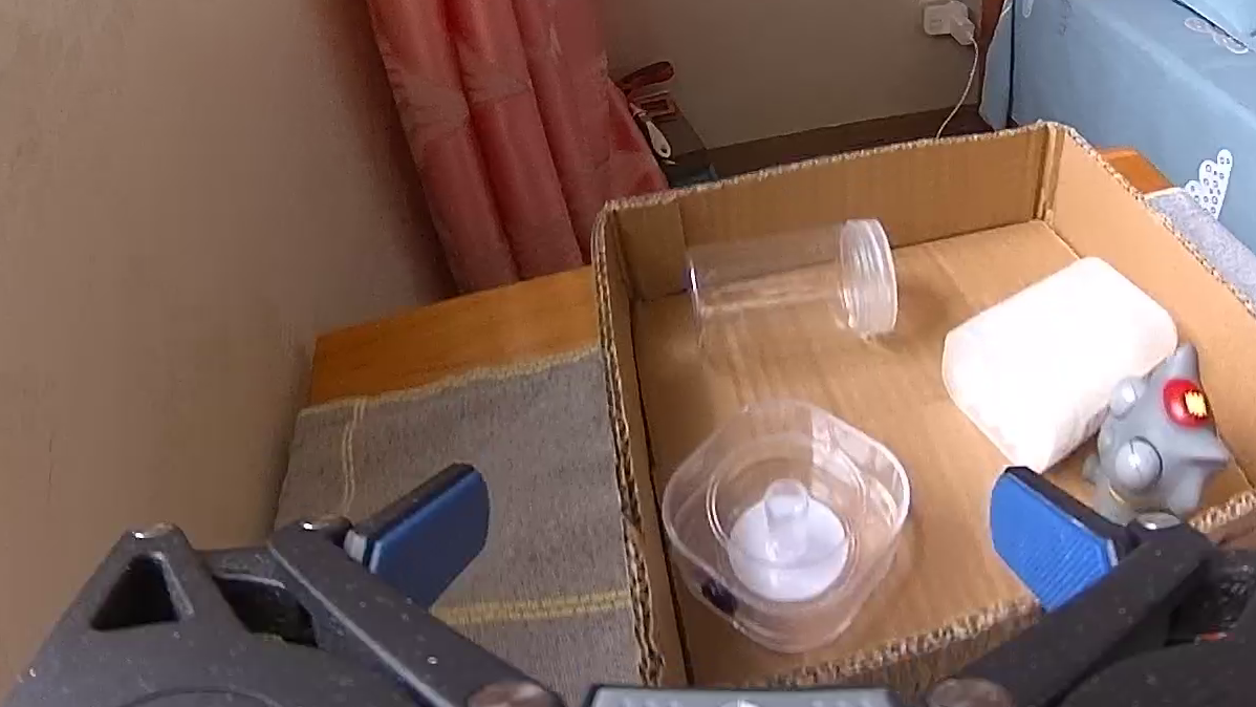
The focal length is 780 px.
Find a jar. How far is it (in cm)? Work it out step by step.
Location: (791, 275)
Edges: (692, 301), (895, 274)
Size in the image = √((895 − 692)² + (301 − 274)²) = 205 px
Real size ≈ 8.6 cm
Depth = focal length × real size ÷ size in the image = 780 × 8.6 ÷ 205 = 32.7 cm
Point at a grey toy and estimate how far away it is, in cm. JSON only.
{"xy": [1156, 440], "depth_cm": 21.4}
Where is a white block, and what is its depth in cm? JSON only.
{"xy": [1052, 355], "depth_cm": 27.1}
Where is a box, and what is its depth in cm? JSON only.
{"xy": [970, 204], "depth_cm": 38.7}
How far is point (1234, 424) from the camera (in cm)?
26.0
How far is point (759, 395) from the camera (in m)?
0.328
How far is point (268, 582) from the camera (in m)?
0.078
